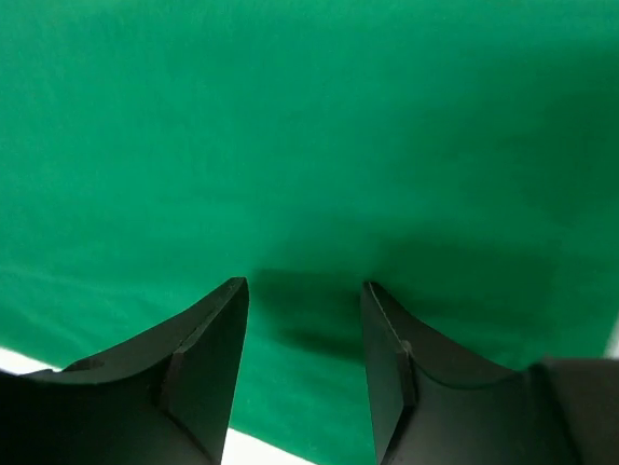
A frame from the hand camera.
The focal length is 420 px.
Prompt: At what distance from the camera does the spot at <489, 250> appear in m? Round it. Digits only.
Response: 0.12

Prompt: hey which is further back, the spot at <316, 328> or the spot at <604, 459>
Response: spot at <316, 328>

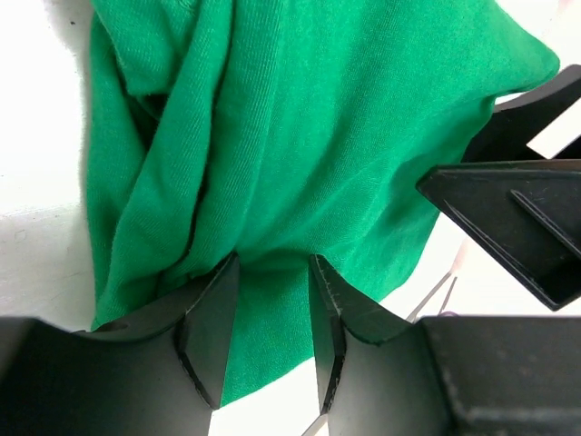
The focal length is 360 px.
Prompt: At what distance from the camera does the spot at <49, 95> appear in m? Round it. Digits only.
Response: 0.08

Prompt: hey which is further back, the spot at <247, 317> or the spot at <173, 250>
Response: spot at <247, 317>

